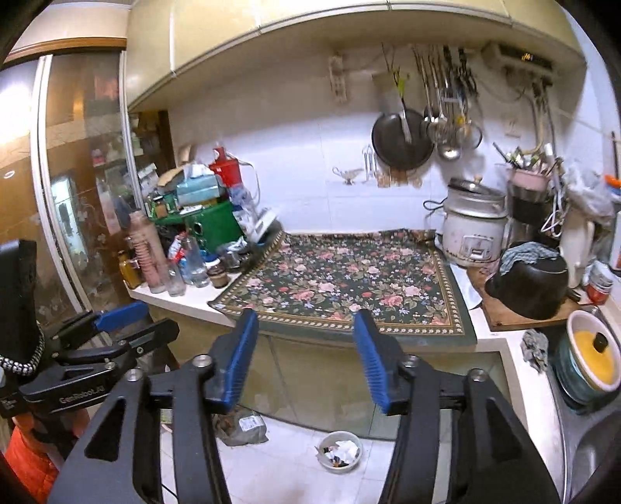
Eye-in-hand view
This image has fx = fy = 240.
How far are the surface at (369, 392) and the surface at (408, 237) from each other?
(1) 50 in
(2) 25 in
2
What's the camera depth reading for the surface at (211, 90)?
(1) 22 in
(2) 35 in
2
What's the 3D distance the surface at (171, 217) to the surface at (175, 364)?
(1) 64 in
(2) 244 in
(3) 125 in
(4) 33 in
4
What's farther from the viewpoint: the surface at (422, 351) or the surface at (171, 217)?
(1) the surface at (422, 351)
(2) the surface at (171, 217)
2
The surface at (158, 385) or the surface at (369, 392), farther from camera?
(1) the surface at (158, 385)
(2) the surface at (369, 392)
2
